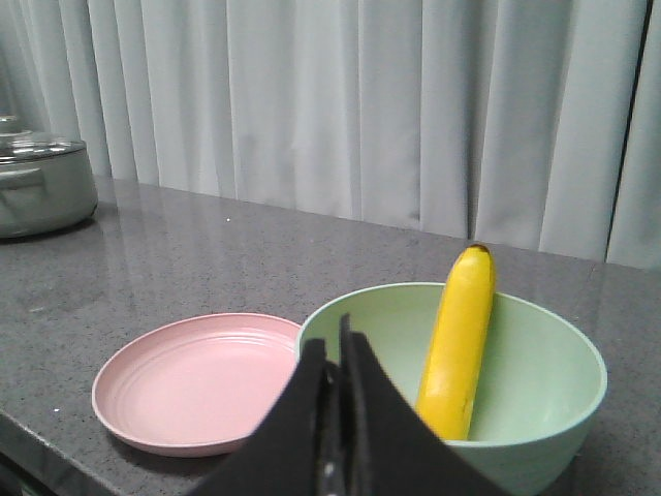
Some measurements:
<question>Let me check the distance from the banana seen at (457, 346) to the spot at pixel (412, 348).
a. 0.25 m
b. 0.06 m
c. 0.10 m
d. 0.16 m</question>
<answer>b.</answer>
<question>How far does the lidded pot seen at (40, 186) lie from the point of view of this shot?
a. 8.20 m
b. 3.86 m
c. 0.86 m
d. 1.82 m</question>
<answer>c.</answer>
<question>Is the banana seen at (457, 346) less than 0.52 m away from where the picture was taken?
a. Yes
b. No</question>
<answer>a.</answer>
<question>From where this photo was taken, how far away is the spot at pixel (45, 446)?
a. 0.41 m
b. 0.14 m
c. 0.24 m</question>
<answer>a.</answer>
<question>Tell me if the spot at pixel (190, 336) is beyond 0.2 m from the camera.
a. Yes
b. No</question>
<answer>a.</answer>
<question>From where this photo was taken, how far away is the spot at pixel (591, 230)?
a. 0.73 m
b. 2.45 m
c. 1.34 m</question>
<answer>a.</answer>
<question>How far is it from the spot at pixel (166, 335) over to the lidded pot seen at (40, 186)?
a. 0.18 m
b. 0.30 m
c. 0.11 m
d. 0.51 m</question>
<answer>d.</answer>
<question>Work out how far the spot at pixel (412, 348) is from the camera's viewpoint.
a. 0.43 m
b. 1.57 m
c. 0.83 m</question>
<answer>a.</answer>
